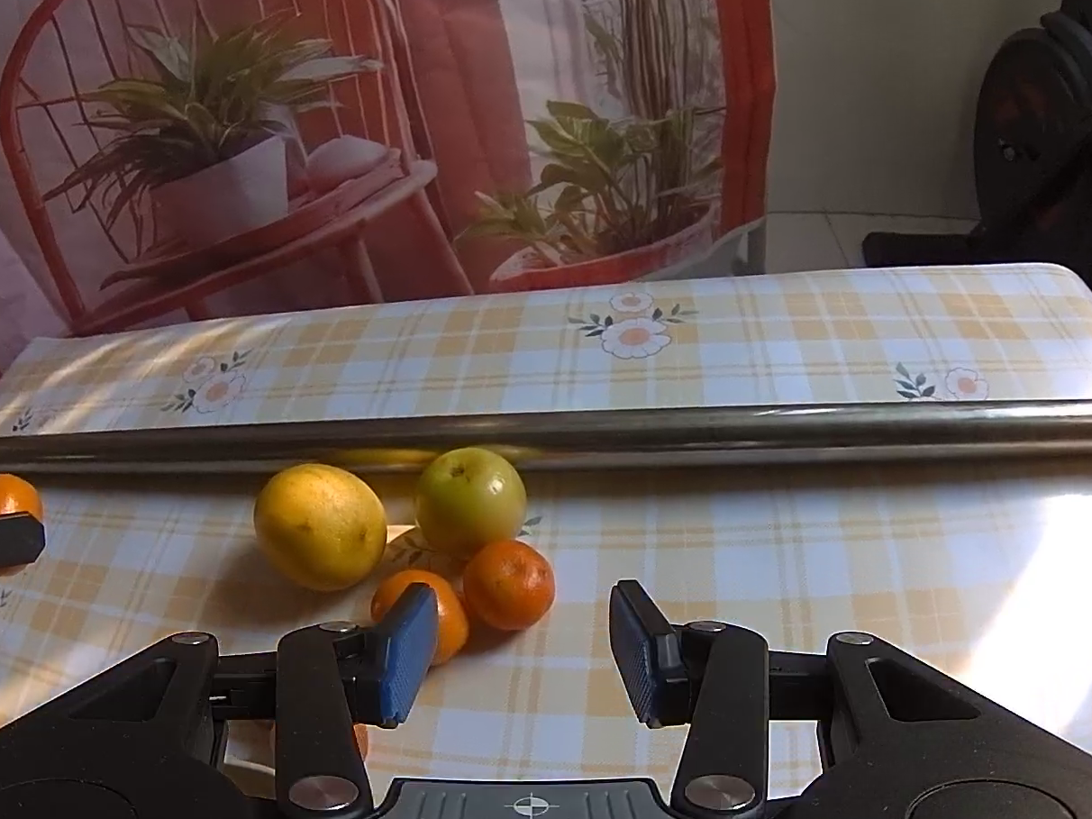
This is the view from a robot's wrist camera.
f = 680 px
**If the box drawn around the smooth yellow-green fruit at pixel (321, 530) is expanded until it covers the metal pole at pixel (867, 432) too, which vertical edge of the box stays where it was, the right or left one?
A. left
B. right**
A.

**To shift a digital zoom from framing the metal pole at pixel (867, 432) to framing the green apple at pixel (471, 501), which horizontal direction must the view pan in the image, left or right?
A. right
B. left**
B.

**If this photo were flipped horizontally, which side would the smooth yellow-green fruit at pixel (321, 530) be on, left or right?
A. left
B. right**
B.

